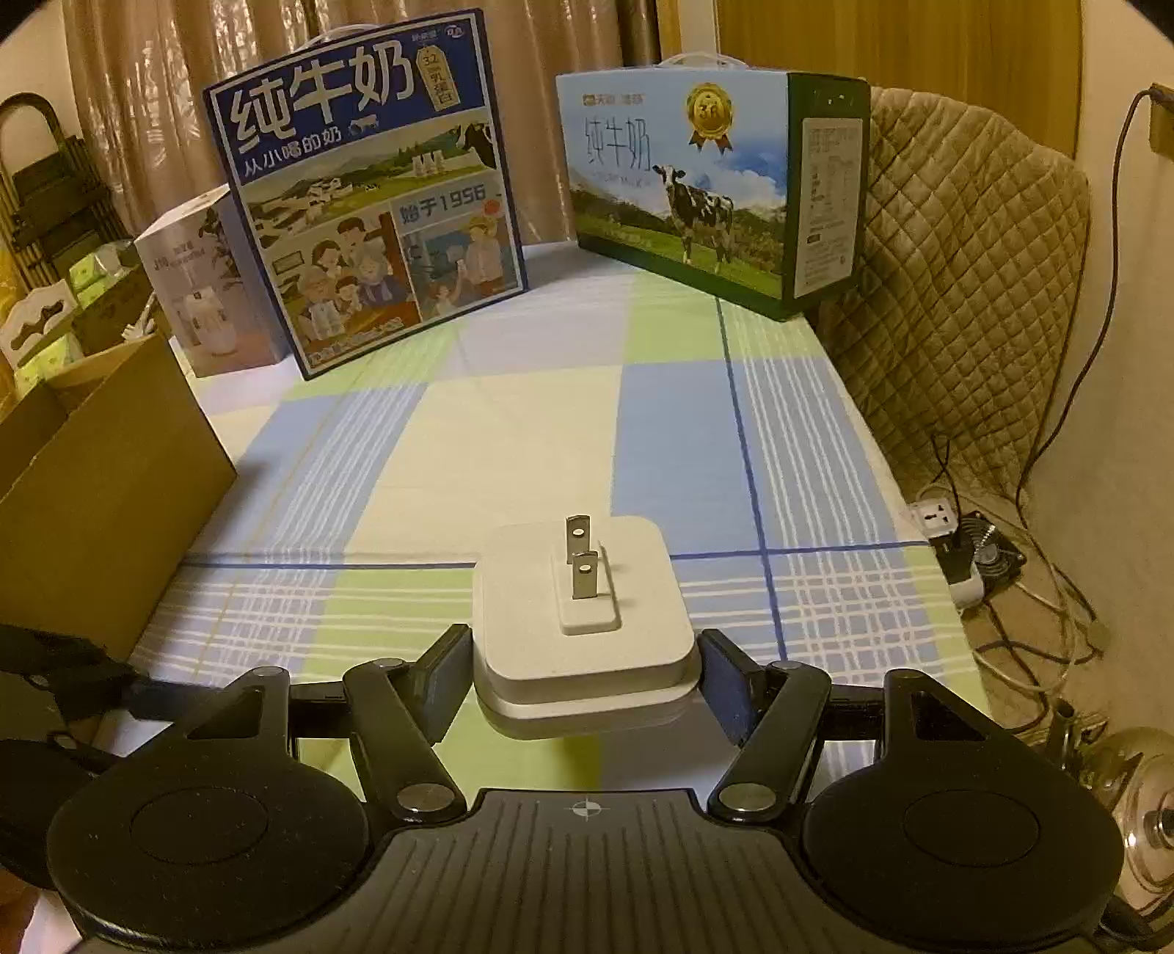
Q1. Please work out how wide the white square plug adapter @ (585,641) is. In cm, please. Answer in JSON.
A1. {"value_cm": 5.1}

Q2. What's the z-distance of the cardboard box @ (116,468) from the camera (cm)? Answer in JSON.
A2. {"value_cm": 23.7}

